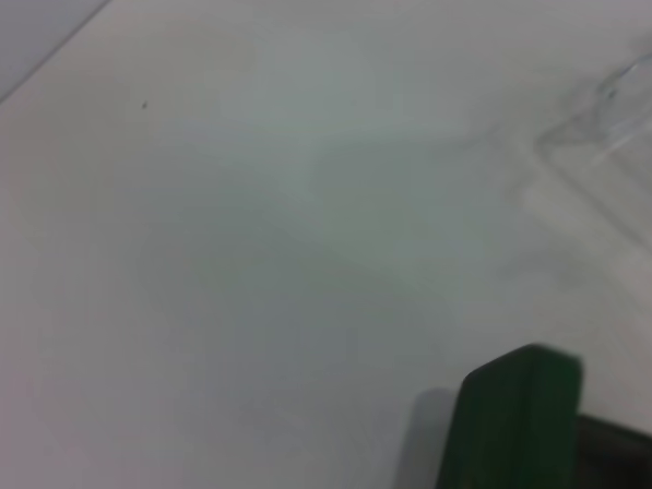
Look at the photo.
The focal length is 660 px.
What's the depth to the point at <82, 337>, in cm? -> 30
The point at <481, 270> further away than the point at <42, 24>? Reply YES or NO. -> NO
Would you say the point at <354, 217> lies more than 60 cm from where the camera is? Reply YES or NO. -> NO
Quick one: the point at <107, 467> or the point at <331, 195>, which is farther out from the camera? -> point at <331, 195>
